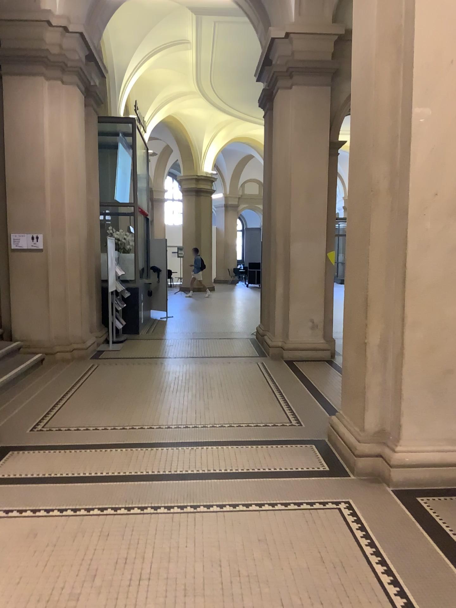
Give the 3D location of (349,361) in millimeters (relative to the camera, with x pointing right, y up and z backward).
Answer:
(970, -506, -4012)

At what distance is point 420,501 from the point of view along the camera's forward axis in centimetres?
320

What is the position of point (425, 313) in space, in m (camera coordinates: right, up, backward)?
(1.31, -0.11, -3.35)

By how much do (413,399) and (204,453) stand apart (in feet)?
5.25

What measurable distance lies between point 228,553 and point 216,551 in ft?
0.21

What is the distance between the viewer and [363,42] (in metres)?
3.65

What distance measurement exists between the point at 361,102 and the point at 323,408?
2748mm

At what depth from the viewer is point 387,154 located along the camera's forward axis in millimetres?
3434

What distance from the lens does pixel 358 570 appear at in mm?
2475

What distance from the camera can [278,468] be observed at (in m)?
3.66

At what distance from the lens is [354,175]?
3744 mm

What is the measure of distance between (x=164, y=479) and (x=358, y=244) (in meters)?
2.14

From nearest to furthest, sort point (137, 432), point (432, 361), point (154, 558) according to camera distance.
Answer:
point (154, 558) → point (432, 361) → point (137, 432)

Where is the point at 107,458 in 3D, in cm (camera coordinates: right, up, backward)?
(-91, -122, -381)

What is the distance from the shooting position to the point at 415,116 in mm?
3295

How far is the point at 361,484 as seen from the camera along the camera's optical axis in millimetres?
3406

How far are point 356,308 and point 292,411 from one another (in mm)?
1507

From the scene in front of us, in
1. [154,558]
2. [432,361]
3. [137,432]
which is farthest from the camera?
[137,432]

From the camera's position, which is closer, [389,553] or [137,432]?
[389,553]

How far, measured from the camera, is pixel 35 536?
2756 millimetres

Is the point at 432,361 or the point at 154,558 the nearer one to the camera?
the point at 154,558

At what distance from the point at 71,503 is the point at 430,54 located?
3.63 m
